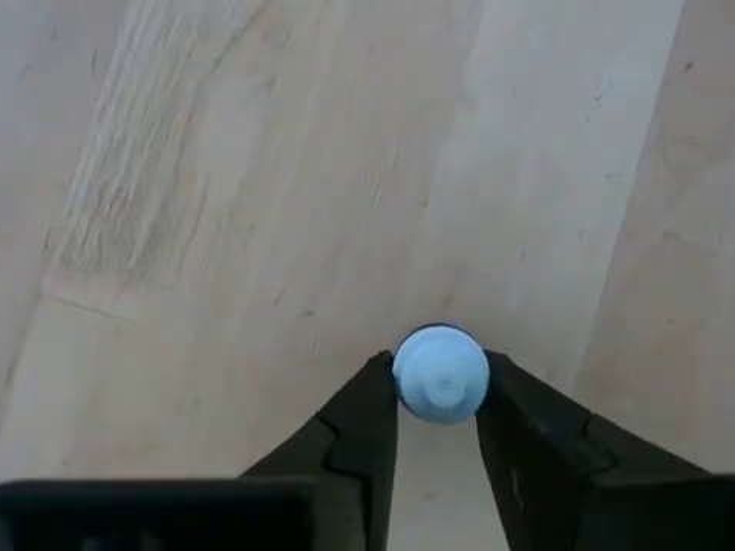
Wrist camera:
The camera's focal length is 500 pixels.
Of the spot at pixel 597,406 and the spot at pixel 418,357, the lower depth value goes to the spot at pixel 418,357.
A straight line from the spot at pixel 346,270 to the spot at pixel 498,166 would be 45 millimeters long.
The camera sees the spot at pixel 498,166 at a depth of 119 millimeters.
The depth of the spot at pixel 346,270 is 123 millimeters.
The actual distance between the spot at pixel 732,89 and the spot at pixel 597,406 is close to 81 millimeters.
Measured in 3D, the distance from the spot at pixel 173,349 to the spot at pixel 238,163 is 50 millimeters.
